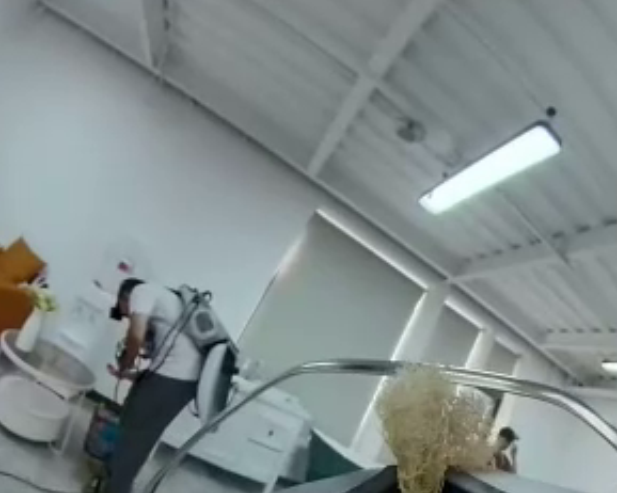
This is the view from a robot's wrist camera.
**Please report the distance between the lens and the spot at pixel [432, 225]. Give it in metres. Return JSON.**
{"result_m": 3.13}

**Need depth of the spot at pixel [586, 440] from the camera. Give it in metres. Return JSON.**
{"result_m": 2.87}

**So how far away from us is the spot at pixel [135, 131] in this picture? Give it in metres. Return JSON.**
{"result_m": 3.08}

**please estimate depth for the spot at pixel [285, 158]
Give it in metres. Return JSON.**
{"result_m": 3.22}

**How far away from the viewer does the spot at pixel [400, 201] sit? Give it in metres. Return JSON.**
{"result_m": 3.14}

